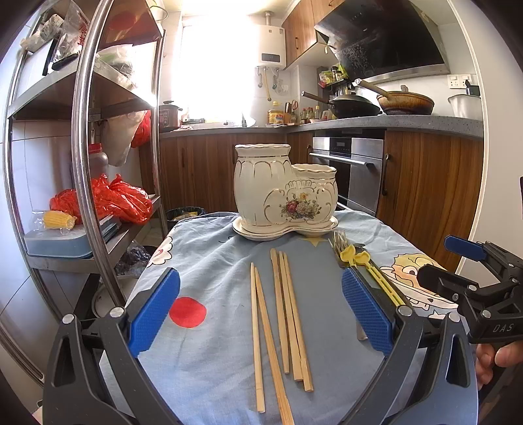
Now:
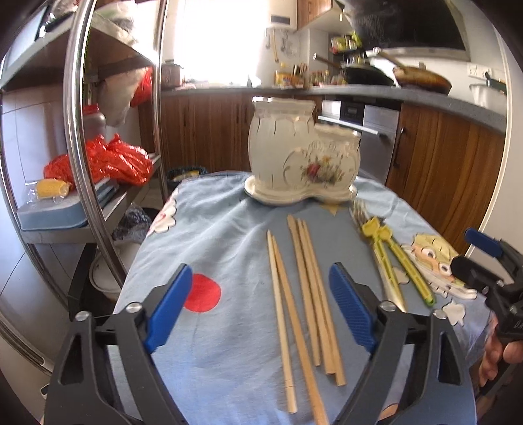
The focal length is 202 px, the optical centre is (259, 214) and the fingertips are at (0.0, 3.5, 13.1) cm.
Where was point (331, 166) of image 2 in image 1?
[309, 201]
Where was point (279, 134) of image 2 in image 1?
[258, 176]
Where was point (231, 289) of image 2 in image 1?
[215, 310]
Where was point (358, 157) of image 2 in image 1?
[334, 191]
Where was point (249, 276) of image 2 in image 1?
[232, 300]
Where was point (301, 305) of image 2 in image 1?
[275, 323]
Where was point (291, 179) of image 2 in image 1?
[272, 217]
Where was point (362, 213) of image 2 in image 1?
[341, 242]
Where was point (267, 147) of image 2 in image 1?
[249, 189]
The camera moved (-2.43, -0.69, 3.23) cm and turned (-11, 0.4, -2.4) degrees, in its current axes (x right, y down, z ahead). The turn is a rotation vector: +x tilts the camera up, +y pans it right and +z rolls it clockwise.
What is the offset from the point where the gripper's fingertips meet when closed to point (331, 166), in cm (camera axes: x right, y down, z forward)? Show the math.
In image 1: (309, 201)
Lens distortion: too large to triangulate
Depth by eye ≈ 26.0 cm
Right of the camera ≈ 10.0 cm
Down from the camera ≈ -6.7 cm
Offset = (right, down, depth) − fingertips = (10.0, -6.7, 26.0) − (0.0, 3.5, 13.1) = (10.0, -10.2, 12.9) cm
Between the fingers? no
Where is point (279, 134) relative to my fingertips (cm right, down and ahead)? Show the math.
In image 1: (258, 176)
Lens distortion: too large to triangulate
Depth by eye ≈ 22.8 cm
Right of the camera ≈ 2.4 cm
Down from the camera ≈ -9.6 cm
Offset = (right, down, depth) − fingertips = (2.4, -9.6, 22.8) − (0.0, 3.5, 13.1) = (2.4, -13.1, 9.7) cm
Between the fingers? no
